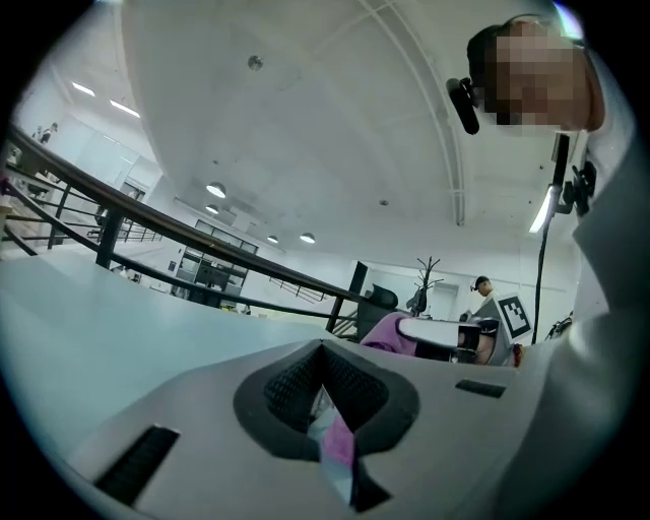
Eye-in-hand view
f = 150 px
farther item, point (400, 189) vs point (195, 186): point (195, 186)
point (319, 186) distance from lens: 12.8 feet
point (320, 273) observed depth: 18.5 feet
depth offset point (348, 304) relative to point (275, 156): 3.2 feet
d(point (195, 186), point (319, 186)): 14.8 feet
